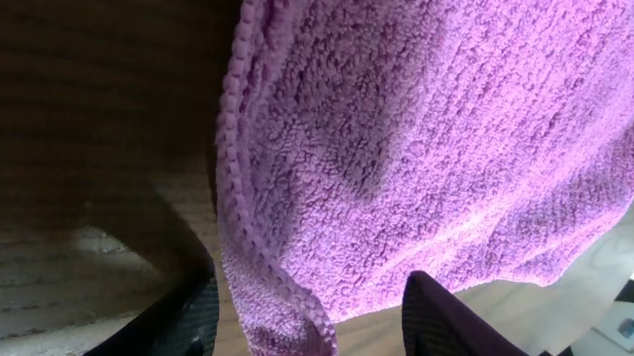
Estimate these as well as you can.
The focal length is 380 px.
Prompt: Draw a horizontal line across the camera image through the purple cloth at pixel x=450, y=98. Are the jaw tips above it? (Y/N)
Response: N.

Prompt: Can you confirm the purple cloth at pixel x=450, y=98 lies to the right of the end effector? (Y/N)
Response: Y

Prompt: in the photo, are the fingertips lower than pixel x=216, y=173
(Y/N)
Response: Y.

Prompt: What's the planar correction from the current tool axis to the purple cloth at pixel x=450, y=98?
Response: Go 0.045 metres right and 0.036 metres up.

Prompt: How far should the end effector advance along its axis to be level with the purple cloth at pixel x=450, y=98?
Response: 0.041 metres in the pointing direction.

